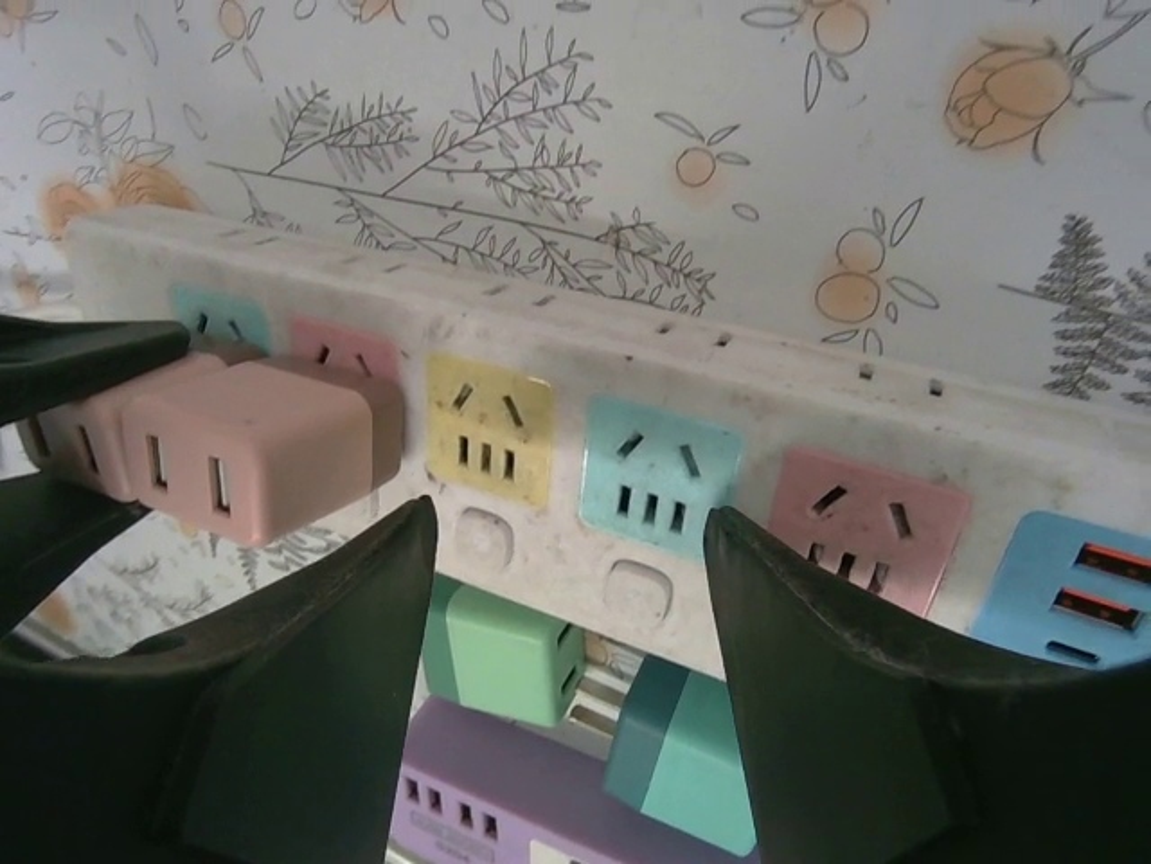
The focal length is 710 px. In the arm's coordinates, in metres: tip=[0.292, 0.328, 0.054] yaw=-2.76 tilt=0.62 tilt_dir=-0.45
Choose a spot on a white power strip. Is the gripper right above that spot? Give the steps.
White power strip: pixel (1020, 450)
Where the gripper would land: (596, 492)
Offset right in the image ≈ 0.078 m
Offset up in the image ≈ 0.027 m
Image right, in the arm's axes = (cos(yaw), sin(yaw)) = (cos(-2.76), sin(-2.76)) = (-0.928, -0.372)
Image up, in the arm's axes = (-sin(yaw), cos(yaw)) = (0.372, -0.928)
Move = offset right · image right + offset up · image up = 0.078 · (-0.928, -0.372) + 0.027 · (0.372, -0.928) = (-0.062, -0.054) m
Target = tip + move = (0.292, 0.328) + (-0.062, -0.054) = (0.230, 0.274) m
Distance to move = √((-0.062)² + (-0.054)²) = 0.082 m
Lined up (within 0.02 m)? 0.082 ≥ 0.02, so no
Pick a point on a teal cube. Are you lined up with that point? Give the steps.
Teal cube: pixel (500, 657)
Where the gripper would land: (596, 492)
Offset right in the image ≈ -0.031 m
Offset up in the image ≈ -0.064 m
Image right, in the arm's axes = (cos(yaw), sin(yaw)) = (cos(-2.76), sin(-2.76)) = (-0.928, -0.372)
Image up, in the arm's axes = (-sin(yaw), cos(yaw)) = (0.372, -0.928)
Move = offset right · image right + offset up · image up = -0.031 · (-0.928, -0.372) + (-0.064) · (0.372, -0.928) = (0.005, 0.071) m
Target = tip + move = (0.292, 0.328) + (0.005, 0.071) = (0.297, 0.399) m
Distance to move = √(0.005² + 0.071²) = 0.071 m
Lined up (within 0.02 m)? 0.071 ≥ 0.02, so no
